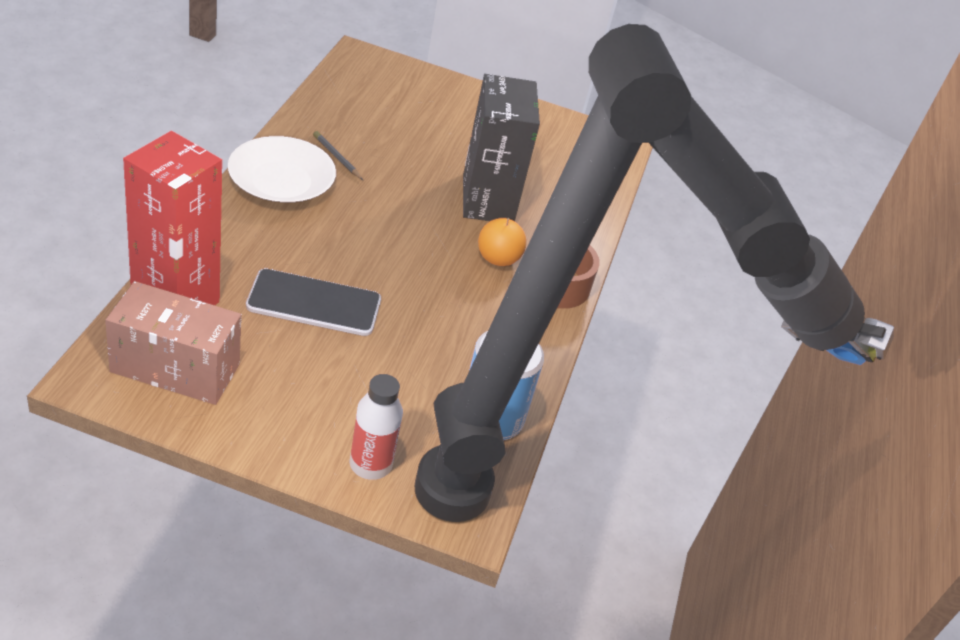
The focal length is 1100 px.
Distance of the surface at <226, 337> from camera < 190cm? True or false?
True
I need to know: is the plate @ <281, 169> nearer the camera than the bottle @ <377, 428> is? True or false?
False
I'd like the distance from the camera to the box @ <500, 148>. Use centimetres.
The depth is 140cm.
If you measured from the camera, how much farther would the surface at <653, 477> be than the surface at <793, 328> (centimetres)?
My estimate is 143cm.
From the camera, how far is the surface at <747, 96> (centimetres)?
374cm.
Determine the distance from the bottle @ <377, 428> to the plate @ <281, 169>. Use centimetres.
Around 53cm.
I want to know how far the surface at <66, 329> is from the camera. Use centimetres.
I'd say 246cm.
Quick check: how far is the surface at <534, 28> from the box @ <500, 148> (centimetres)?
Best guess: 177cm.
